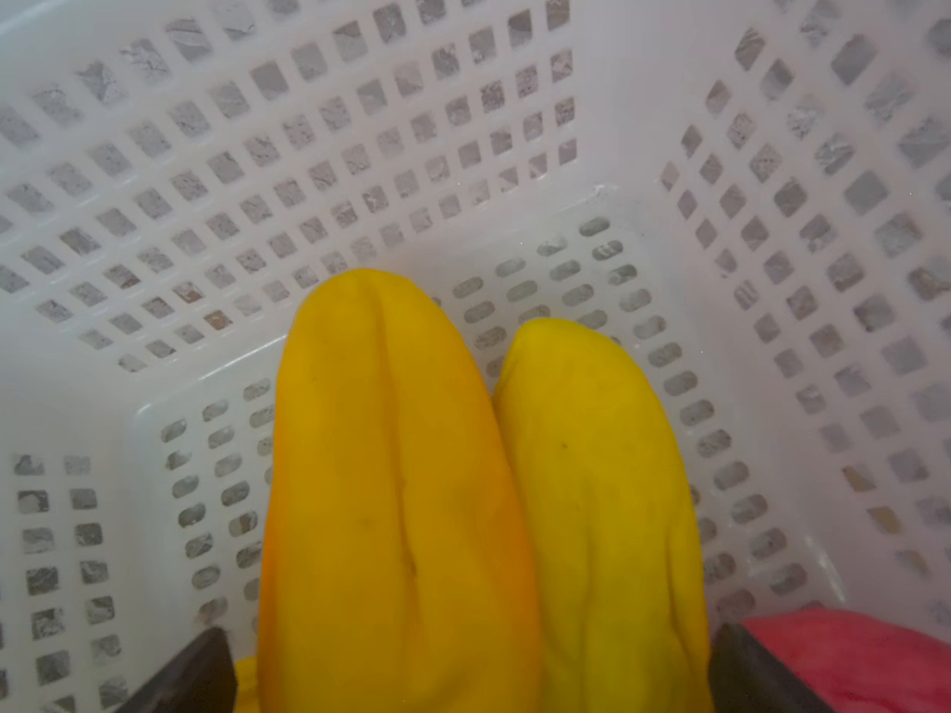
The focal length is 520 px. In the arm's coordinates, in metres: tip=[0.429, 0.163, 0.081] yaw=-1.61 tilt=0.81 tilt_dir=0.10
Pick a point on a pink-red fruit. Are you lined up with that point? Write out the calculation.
Pink-red fruit: pixel (922, 710)
Where the gripper would land, going straight down: (460, 656)
Gap right in the image ~ 0.075 m
Gap up in the image ~ -0.007 m
Image right, in the arm's axes = (cos(yaw), sin(yaw)) = (cos(-1.61), sin(-1.61)) = (-0.039, -0.999)
Image up, in the arm's axes = (-sin(yaw), cos(yaw)) = (0.999, -0.039)
Move = gap right * image right + gap up * image up = 0.075 * (-0.039, -0.999) + (-0.007) * (0.999, -0.039) = (-0.010, -0.075) m
Target = tip + move = (0.429, 0.163) + (-0.010, -0.075) = (0.419, 0.088) m
Length of the move = sqrt((-0.010)**2 + (-0.075)**2) = 0.076 m
Lined up (within 0.02 m)? 0.076 >= 0.02, so no
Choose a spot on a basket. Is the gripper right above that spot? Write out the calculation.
Basket: pixel (284, 111)
Where the gripper would land, going straight down: (460, 656)
Gap right in the image ~ -0.041 m
Gap up in the image ~ 0.112 m
Image right, in the arm's axes = (cos(yaw), sin(yaw)) = (cos(-1.61), sin(-1.61)) = (-0.039, -0.999)
Image up, in the arm's axes = (-sin(yaw), cos(yaw)) = (0.999, -0.039)
Move = gap right * image right + gap up * image up = -0.041 * (-0.039, -0.999) + 0.112 * (0.999, -0.039) = (0.113, 0.037) m
Target = tip + move = (0.429, 0.163) + (0.113, 0.037) = (0.542, 0.200) m
Length of the move = sqrt(0.113**2 + 0.037**2) = 0.119 m
Lined up (within 0.02 m)? 0.119 >= 0.02, so no
